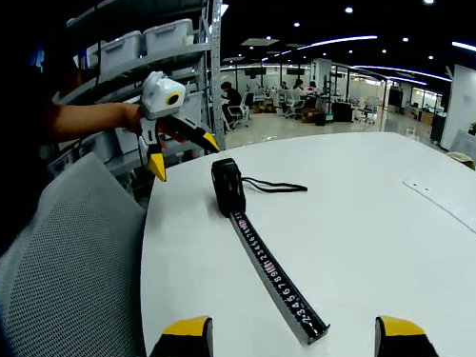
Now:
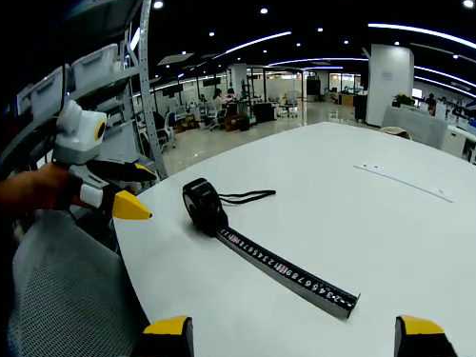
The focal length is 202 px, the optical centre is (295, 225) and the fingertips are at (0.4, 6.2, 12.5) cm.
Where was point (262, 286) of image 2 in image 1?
[248, 279]
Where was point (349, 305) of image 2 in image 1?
[314, 332]
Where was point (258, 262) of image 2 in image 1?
[252, 253]
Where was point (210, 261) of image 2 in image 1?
[216, 239]
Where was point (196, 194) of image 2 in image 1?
[220, 172]
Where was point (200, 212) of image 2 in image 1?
[219, 190]
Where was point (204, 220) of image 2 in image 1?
[222, 198]
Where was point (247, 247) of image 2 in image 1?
[250, 235]
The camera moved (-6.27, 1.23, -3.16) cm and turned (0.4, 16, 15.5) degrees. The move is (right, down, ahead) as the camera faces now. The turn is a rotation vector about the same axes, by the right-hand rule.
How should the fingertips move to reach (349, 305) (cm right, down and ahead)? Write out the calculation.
Match in image 1: (314, 332)
Lens distortion: significant, but it mostly cancels in the depth
Without the rotation = (314, 332) rotated by (-0.4, -16, -15.5) degrees = (286, 332)
Shift in x = 286 - 349 = -63 px
Pixels from centre = 286 - 295 = -9 px
Depth = (focal length * move right - pixels from centre * move ahead) / shift = (202 * (-6.27) - (-9) * (-3.16)) / (-63) = (-1266.54 - 28.44) / (-63) = -1294.98 / (-63) = 20.6 cm
Right of the camera ≈ 5.9 cm
Down from the camera ≈ 8.9 cm
Offset = (right, down, depth) - fingertips = (5.9, 8.9, 20.6) - (0.4, 6.2, 12.5) = (5.5, 2.7, 8.1) cm
Between the fingers? no
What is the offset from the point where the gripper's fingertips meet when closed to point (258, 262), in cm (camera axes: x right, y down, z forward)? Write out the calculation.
Match in image 1: (252, 253)
Lens distortion: small
Without the rotation = (252, 253) rotated by (-0.4, -16, -15.5) degrees = (199, 277)
Shift in x = 199 - 258 = -59 px
Pixels from centre = 199 - 295 = -96 px
Depth = (focal length * move right - pixels from centre * move ahead) / shift = (202 * (-6.27) - (-96) * (-3.16)) / (-59) = (-1266.54 - 303.36) / (-59) = -1569.9 / (-59) = 26.6 cm
Right of the camera = (x - centre x) * depth / focal length = (258 - 295) * 26.6 / 202 = -4.9 cm
Down from the camera = (y - centre y) * depth / focal length = (262 - 225) * 26.6 / 202 = 4.9 cm
Offset = (right, down, depth) - fingertips = (-4.9, 4.9, 26.6) - (0.4, 6.2, 12.5) = (-5.3, -1.3, 14.1) cm
Between the fingers? no
